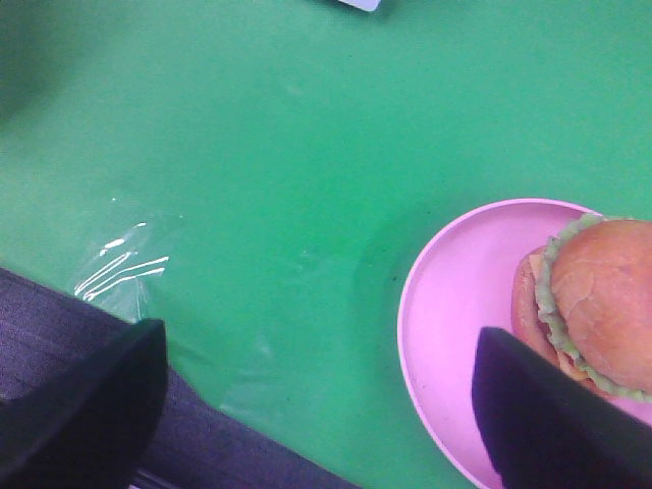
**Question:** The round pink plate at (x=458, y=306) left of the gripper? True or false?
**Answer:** False.

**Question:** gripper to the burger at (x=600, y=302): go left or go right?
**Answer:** right

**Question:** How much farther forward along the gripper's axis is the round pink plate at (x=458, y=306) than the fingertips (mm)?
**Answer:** 215

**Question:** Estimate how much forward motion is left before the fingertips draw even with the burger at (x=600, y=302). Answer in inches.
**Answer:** 5.5

